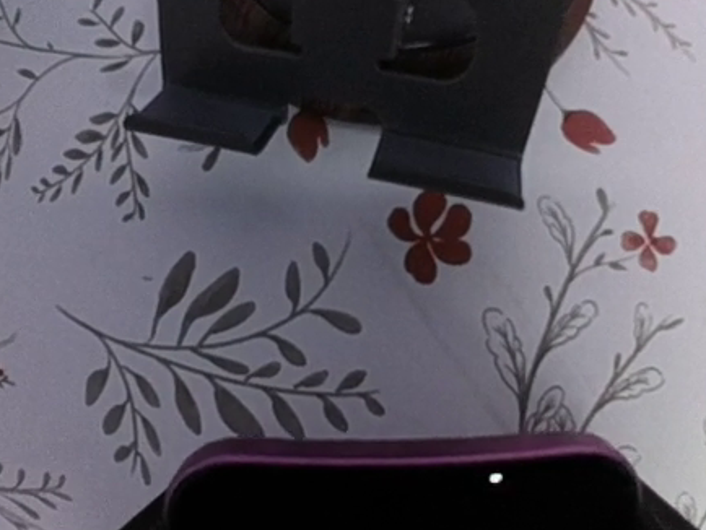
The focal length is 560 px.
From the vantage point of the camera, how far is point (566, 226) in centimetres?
10.3

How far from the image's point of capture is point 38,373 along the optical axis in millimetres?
105

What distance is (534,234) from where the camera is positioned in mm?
104

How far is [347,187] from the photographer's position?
105 mm

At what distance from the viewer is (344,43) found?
85 mm

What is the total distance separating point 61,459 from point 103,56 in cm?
8.8

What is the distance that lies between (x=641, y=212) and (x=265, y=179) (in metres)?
0.076

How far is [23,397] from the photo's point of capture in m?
0.105

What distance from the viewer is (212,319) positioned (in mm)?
105

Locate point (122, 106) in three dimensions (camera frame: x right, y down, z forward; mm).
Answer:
(-50, -33, 108)

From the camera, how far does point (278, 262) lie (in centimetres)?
10.5

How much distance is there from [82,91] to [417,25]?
76mm

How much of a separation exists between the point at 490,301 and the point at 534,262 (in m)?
0.012

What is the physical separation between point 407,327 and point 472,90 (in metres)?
0.045

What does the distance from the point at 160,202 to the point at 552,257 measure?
0.078 m

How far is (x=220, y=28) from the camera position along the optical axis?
8.7 centimetres

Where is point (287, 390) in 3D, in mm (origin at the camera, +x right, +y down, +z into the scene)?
(-13, 24, 103)

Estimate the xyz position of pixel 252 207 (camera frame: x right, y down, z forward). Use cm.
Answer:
(-1.9, -1.1, 10.6)
